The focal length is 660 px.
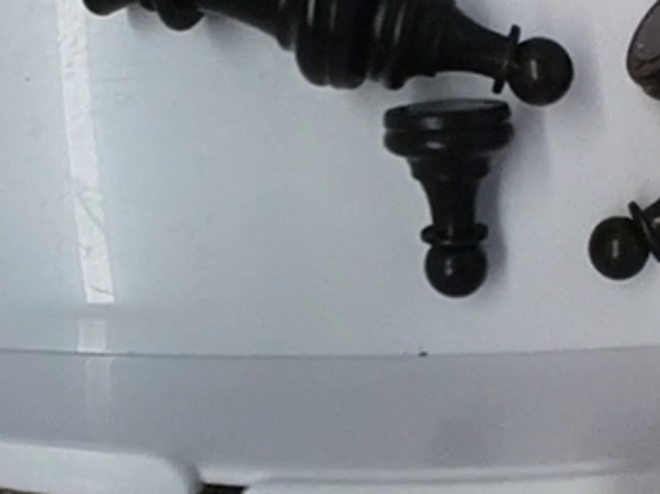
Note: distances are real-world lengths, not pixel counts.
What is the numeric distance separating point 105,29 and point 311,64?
0.035 metres

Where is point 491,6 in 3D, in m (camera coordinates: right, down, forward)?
(0.022, -0.031, 0.082)

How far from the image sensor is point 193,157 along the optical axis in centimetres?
8.9

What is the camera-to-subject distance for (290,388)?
7.6 centimetres

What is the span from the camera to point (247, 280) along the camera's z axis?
90mm

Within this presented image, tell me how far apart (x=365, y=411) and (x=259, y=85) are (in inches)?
1.77

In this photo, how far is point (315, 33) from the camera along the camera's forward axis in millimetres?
71

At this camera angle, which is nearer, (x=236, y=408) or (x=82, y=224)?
(x=236, y=408)

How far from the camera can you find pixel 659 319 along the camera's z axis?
84mm

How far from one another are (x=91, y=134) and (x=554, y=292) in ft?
0.223

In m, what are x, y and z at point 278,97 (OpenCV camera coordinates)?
(-0.007, -0.020, 0.086)

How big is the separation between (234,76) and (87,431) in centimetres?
5.0

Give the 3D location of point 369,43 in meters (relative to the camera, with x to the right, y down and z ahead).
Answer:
(0.005, -0.023, 0.072)

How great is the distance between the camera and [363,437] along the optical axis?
6.1cm

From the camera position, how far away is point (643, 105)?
0.081 meters

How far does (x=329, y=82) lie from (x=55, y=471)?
2.04 inches

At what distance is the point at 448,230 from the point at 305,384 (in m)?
0.025

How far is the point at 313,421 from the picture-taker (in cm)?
6.6

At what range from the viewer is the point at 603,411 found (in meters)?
0.063

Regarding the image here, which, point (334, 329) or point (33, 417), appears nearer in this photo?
point (33, 417)

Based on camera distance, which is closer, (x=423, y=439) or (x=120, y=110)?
(x=423, y=439)
